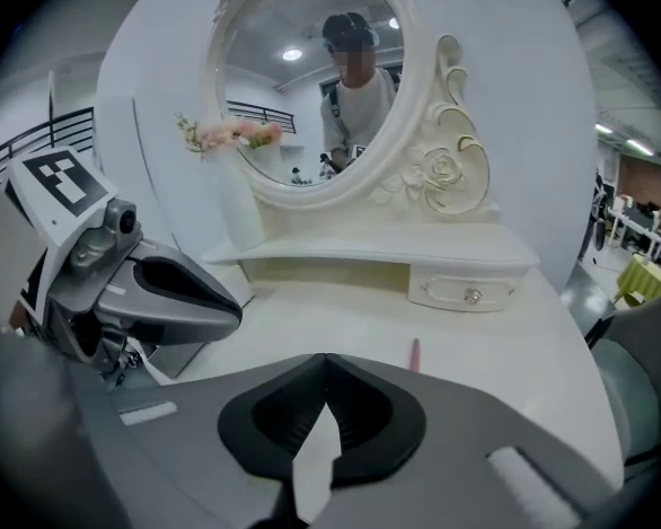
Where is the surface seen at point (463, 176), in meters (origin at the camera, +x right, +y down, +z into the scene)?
(0.215, -0.143, 0.219)

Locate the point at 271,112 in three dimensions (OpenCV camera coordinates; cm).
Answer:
(-164.2, -430.1, 371.5)

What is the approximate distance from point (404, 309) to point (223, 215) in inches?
16.33

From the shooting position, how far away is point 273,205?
390 millimetres

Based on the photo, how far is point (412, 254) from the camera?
21.0 cm

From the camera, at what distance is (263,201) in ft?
1.28

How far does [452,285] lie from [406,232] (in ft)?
0.39

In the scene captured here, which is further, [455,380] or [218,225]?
[218,225]

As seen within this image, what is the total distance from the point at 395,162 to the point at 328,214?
0.17 m

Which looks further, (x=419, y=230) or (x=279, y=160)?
(x=279, y=160)

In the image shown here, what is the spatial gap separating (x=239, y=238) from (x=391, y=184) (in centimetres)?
34.1

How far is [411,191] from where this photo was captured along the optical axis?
0.28 meters

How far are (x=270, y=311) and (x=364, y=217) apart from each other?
0.27m

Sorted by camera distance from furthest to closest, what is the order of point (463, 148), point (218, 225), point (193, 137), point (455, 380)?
point (218, 225) → point (193, 137) → point (463, 148) → point (455, 380)

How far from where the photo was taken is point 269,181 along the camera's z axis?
0.38 m

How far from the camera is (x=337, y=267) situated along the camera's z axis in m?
0.40

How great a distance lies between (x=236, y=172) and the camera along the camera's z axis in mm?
318

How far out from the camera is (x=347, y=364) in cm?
8.9

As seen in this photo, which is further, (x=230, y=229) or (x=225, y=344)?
(x=230, y=229)

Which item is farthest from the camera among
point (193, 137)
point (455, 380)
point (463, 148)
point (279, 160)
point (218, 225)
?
point (218, 225)

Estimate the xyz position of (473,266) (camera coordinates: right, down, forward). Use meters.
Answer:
(0.173, 0.002, 0.172)

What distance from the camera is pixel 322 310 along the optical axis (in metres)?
0.29

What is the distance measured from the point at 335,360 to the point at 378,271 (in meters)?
0.28
